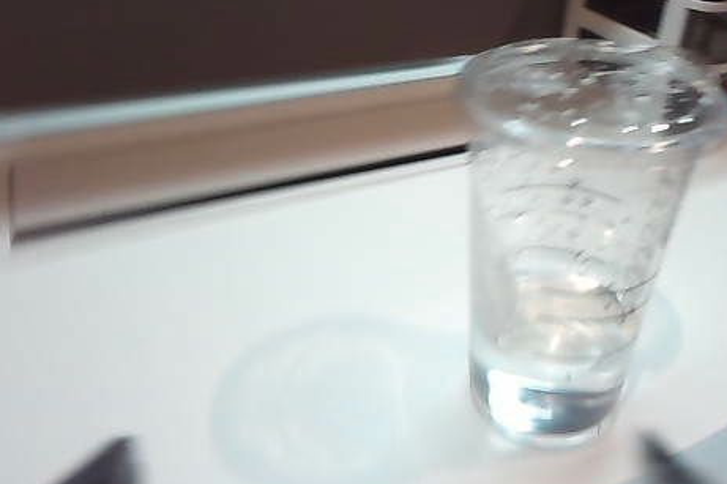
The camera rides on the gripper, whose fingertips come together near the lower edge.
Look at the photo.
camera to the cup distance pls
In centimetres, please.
Estimated at 23.6 centimeters.
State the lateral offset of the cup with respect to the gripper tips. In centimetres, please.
Something like 5.2 centimeters to the right.
